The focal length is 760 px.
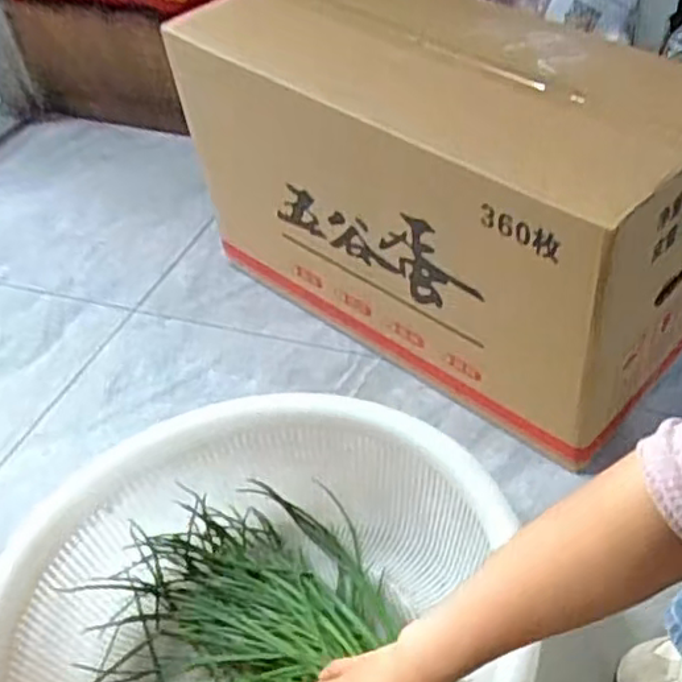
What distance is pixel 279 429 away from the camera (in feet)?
2.44

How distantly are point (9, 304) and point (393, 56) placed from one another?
62.5cm

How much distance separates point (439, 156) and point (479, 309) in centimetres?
16.5

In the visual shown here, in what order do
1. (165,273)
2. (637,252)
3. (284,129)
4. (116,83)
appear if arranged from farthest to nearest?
(116,83), (165,273), (284,129), (637,252)

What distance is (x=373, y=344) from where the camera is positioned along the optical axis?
0.97m

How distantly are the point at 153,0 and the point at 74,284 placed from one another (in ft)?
1.51

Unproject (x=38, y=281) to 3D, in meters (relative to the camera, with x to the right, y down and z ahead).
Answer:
(-0.402, -0.076, 1.163)

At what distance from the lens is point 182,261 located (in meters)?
1.16

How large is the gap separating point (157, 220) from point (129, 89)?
313mm

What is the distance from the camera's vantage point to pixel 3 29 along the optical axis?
4.622 feet

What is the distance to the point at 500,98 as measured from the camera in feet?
2.40

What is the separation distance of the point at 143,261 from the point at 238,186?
24.2 cm

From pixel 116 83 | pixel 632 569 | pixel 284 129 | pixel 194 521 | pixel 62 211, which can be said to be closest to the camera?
pixel 632 569

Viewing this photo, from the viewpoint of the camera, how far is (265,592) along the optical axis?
2.345 feet

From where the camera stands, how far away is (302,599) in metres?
0.69

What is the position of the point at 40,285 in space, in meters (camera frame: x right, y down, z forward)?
(-0.398, -0.071, 1.158)

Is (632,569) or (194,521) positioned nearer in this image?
(632,569)

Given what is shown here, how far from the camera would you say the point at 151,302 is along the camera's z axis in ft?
3.62

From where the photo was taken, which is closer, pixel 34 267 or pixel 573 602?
pixel 573 602

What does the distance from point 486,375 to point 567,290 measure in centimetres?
18.2

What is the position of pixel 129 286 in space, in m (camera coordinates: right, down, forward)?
(-0.279, -0.070, 1.141)

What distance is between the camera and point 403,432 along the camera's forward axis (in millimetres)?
706
